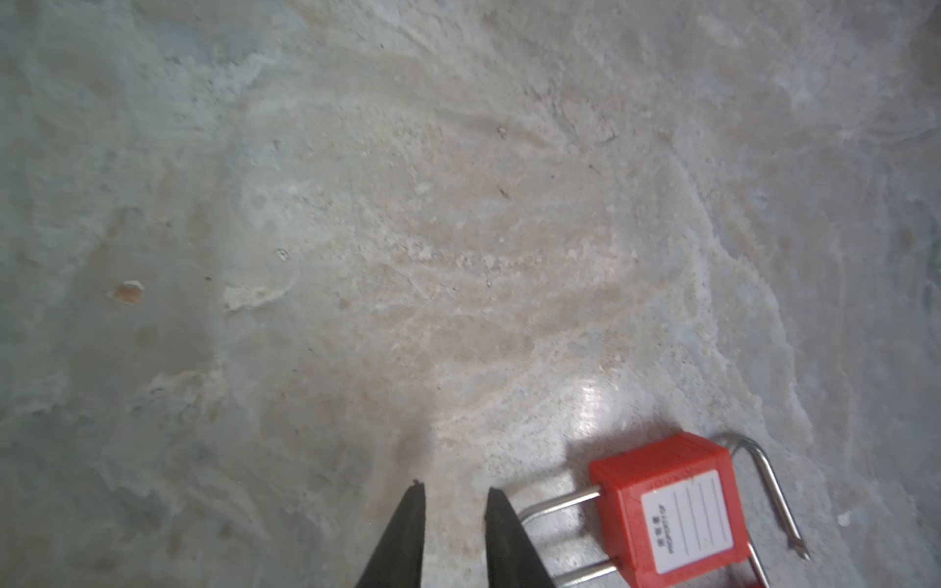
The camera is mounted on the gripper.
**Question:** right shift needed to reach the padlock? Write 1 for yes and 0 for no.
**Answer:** 1

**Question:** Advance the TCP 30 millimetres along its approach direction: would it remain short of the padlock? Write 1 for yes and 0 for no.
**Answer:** 0

